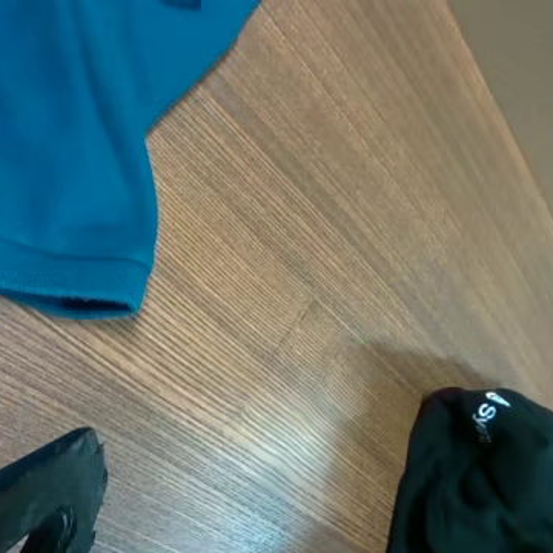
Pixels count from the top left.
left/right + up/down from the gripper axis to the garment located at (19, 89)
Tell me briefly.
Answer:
Go 12.2 cm to the left and 5.4 cm up.
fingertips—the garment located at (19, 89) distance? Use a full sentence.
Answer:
The garment located at (19, 89) is located 18.3 cm from the end effector's fingertips.
